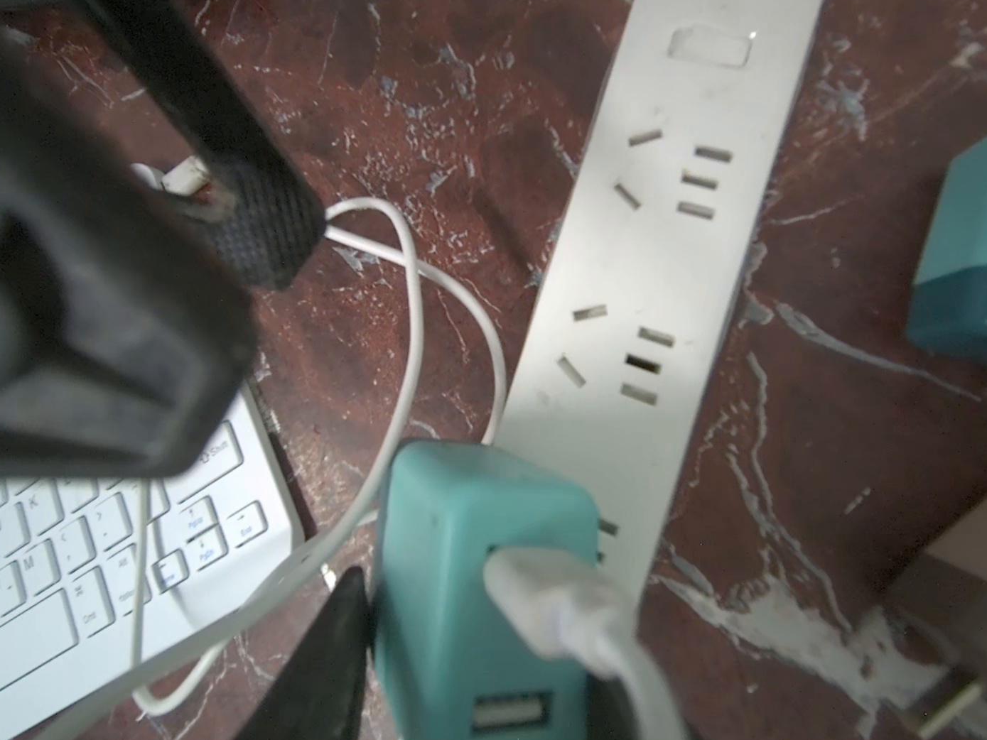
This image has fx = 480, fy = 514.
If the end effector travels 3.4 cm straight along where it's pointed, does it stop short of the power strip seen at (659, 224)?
Yes.
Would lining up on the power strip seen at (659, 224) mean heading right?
Yes.
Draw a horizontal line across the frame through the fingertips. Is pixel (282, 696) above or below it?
Below.
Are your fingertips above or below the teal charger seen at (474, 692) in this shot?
Above.
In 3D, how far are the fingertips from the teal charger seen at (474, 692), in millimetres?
28
